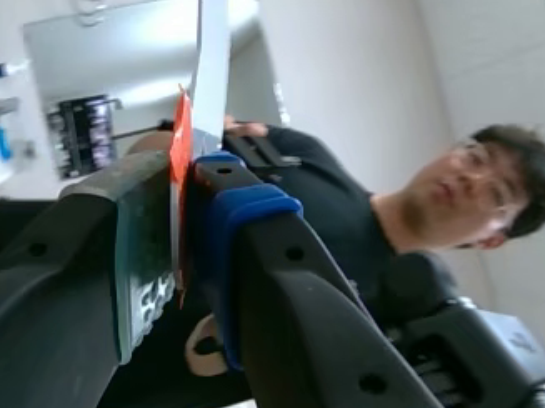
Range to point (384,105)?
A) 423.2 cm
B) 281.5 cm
B
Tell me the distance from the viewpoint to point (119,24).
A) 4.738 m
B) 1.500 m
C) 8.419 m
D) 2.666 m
D
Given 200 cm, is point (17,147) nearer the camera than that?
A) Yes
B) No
B
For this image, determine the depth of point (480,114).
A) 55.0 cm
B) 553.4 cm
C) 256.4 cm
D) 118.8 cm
C
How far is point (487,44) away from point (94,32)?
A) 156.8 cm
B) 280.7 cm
A
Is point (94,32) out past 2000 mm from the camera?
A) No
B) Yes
B
